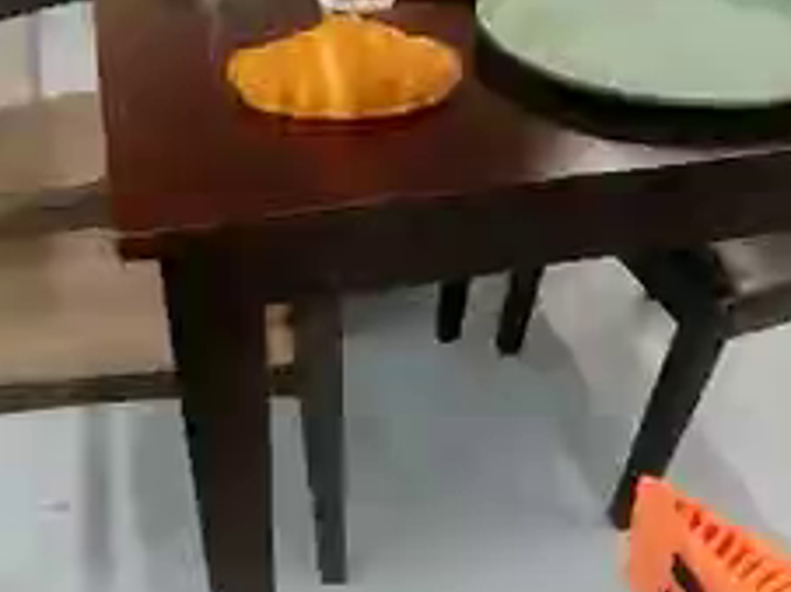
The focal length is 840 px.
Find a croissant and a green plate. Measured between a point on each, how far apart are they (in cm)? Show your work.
Croissant: at (341, 71), depth ≈ 48.6 cm
Green plate: at (642, 29), depth ≈ 59.0 cm
Difference across the image ≈ 22.6 cm
Depth difference = 59.0 - 48.6 = 10.4 cm
Distance = sqrt(difference across the image^2 + depth difference^2) = sqrt(22.6^2 + 10.4^2) = 24.9 cm
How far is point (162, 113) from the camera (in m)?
0.508
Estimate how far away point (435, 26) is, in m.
0.609
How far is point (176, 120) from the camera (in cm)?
50.2
